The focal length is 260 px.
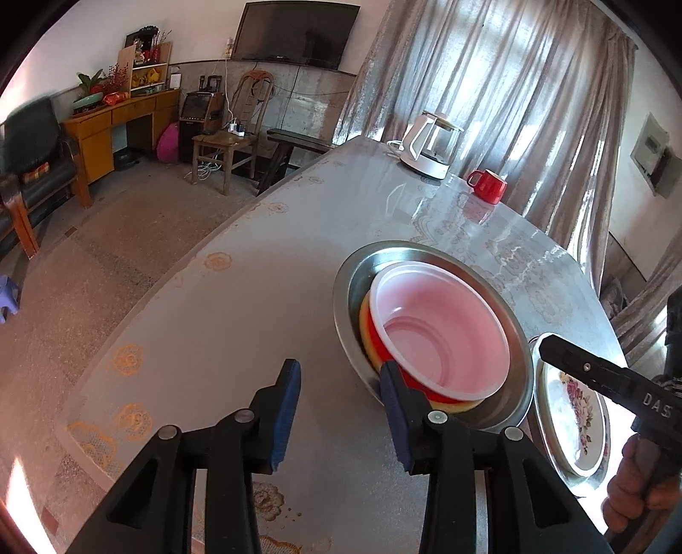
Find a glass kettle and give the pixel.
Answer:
(431,149)

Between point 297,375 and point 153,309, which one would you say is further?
point 153,309

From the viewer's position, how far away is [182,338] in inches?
6.50

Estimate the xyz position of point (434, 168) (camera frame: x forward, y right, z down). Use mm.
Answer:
(575, 242, -325)

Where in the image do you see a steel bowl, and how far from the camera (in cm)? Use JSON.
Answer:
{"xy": [341, 298], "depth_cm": 16.1}

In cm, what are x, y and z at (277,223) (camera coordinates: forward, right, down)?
(28.5, -7.1, -8.4)

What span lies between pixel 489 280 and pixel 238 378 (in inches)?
13.88

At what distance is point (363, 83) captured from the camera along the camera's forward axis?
1346 millimetres

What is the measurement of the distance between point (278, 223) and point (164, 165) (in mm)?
2524

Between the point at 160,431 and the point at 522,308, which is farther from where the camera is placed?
the point at 522,308

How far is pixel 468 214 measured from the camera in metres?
0.51

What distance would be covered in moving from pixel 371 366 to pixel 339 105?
6.704 ft

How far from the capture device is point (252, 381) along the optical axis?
162mm

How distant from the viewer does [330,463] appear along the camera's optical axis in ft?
0.46

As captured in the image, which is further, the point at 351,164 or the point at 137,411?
the point at 351,164

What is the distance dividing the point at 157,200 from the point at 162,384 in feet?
6.47

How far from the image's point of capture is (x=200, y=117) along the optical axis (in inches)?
65.05

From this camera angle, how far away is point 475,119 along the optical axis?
1.27m

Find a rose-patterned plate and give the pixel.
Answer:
[571,426]

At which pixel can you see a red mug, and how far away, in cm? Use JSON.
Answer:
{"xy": [488, 186], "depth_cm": 62.7}

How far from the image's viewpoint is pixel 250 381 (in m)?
0.16
